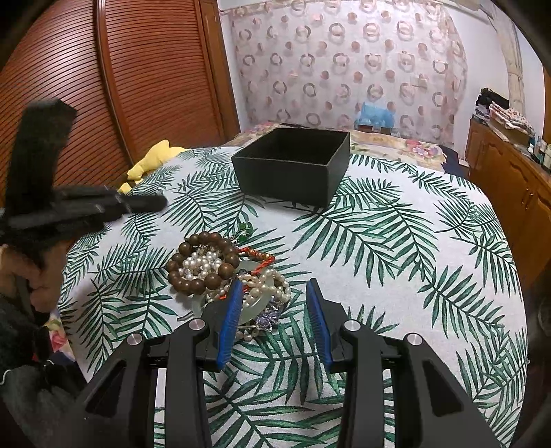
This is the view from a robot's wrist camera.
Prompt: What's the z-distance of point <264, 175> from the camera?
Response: 255 mm

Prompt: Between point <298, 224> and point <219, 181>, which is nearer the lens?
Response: point <298, 224>

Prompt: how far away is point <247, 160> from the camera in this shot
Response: 249 mm

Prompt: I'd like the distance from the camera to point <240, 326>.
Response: 141 mm

